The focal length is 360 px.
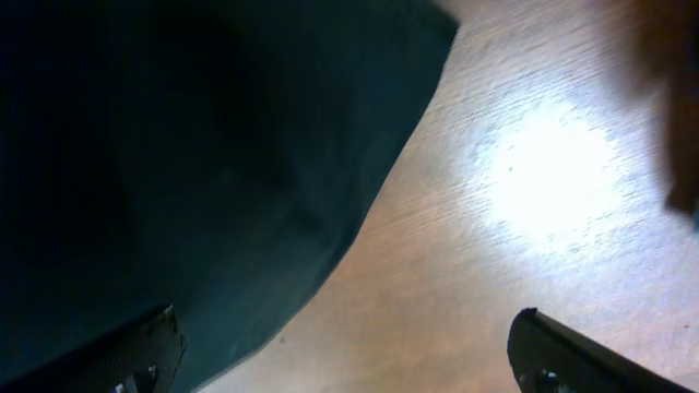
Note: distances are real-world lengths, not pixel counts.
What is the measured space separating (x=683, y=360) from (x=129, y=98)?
0.366m

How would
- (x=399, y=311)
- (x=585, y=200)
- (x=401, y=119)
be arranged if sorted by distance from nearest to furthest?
(x=401, y=119) → (x=585, y=200) → (x=399, y=311)

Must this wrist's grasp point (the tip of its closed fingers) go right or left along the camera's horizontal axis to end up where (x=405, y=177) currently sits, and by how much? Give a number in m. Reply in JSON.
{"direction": "right", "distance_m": 0.028}

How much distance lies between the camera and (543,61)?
0.141 m

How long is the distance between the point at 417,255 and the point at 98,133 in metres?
0.158

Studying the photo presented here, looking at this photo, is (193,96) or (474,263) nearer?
(193,96)

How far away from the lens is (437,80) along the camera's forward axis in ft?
0.467

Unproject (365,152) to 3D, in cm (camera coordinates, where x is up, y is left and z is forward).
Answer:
(1.9, -0.8, 15.4)

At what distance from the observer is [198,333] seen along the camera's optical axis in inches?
8.01

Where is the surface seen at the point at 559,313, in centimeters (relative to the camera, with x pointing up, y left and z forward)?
(-7.3, -13.1, 21.5)

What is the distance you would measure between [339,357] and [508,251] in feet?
0.407

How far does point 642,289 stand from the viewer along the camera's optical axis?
0.680ft

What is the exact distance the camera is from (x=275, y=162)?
0.505 feet

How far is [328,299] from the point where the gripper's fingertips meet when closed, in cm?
11.1

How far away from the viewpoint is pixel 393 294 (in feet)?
0.662

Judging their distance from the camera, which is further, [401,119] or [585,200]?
[585,200]

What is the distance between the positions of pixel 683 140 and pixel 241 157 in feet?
0.654

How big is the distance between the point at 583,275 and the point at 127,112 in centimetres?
24.4

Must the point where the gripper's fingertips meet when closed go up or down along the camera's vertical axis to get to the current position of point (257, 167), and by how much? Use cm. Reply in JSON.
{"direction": "up", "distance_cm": 4.7}

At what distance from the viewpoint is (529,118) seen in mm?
153

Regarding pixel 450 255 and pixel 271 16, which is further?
pixel 450 255

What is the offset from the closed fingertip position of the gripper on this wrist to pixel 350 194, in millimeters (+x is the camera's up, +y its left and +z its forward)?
(35, -2, 70)

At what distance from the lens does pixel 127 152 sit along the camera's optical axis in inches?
5.87

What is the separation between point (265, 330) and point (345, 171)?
11.5 cm

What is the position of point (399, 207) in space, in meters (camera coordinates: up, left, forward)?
(-0.006, -0.026, 0.173)

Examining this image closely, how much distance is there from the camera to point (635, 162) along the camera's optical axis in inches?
6.51

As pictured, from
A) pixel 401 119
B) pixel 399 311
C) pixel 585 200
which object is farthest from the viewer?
pixel 399 311
